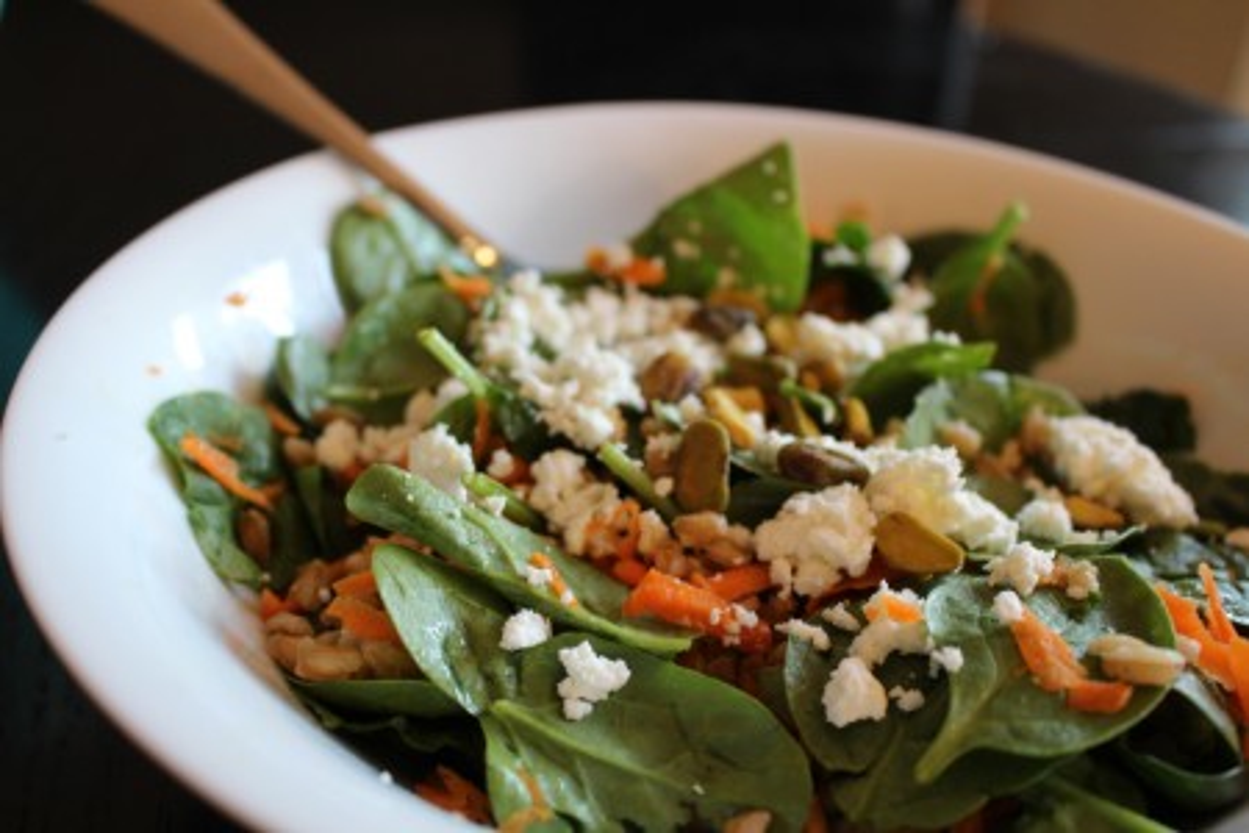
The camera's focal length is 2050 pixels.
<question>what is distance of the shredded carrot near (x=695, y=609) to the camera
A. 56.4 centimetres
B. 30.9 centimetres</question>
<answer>B</answer>
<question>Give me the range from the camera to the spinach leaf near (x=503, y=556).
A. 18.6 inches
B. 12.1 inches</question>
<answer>B</answer>
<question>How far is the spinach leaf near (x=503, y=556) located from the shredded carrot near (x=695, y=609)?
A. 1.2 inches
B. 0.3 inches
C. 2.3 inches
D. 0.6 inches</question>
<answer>A</answer>
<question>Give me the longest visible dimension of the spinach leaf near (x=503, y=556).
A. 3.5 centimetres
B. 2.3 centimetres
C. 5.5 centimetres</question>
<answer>C</answer>
